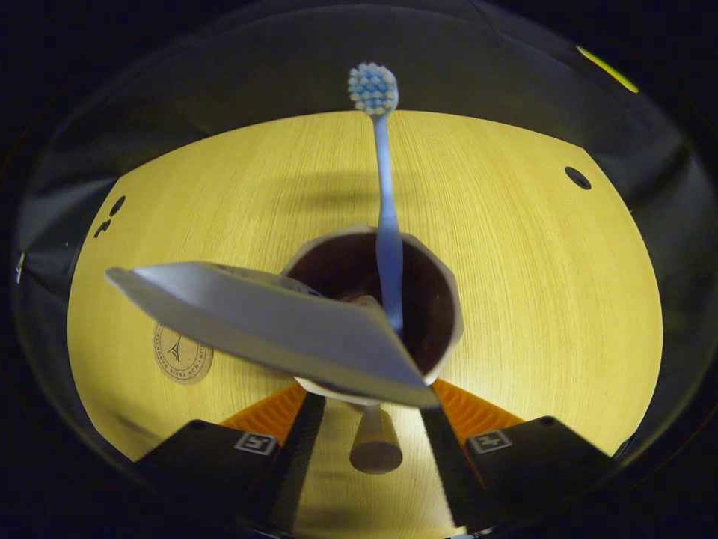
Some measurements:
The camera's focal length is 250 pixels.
Operator: Depth to point (495, 145), please. Use cm. A rough figure will do.
Robot: 26 centimetres
Operator: In this image, which is closer: point (474, 183) or point (417, 111)?
Robot: point (474, 183)
Operator: Between point (179, 385) and point (550, 265), what's closest to the camera?
Robot: point (179, 385)
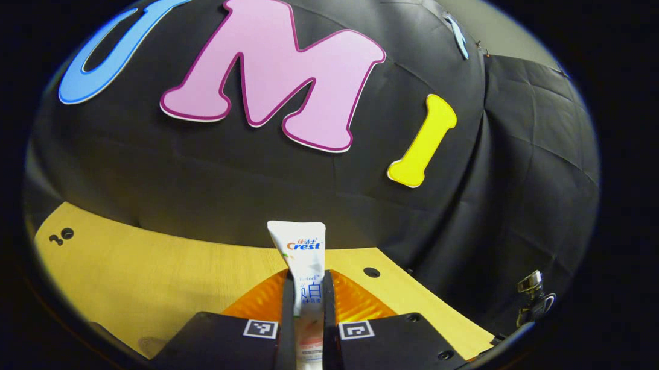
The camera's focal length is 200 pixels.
Operator: Depth to point (307, 126), please. Use cm. A rough figure will do.
Robot: 34 centimetres
Operator: In this image, which is closer: point (341, 232) or point (349, 165)?
Robot: point (349, 165)
Operator: Between point (332, 202) and point (396, 209), what's closest to the camera?
Robot: point (332, 202)
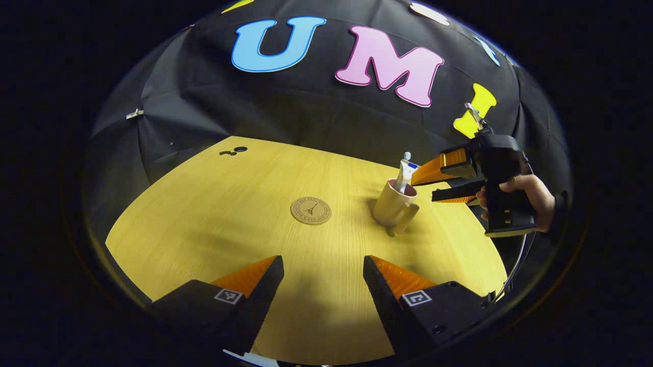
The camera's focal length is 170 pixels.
Operator: Depth to point (282, 111), please. Use cm. A rough figure will do.
Robot: 53 centimetres
Operator: In this image, which is closer: point (233, 238) or point (417, 203)?
Robot: point (233, 238)
Operator: Between point (285, 191) and point (353, 255), what's closest to the camera?
Robot: point (353, 255)
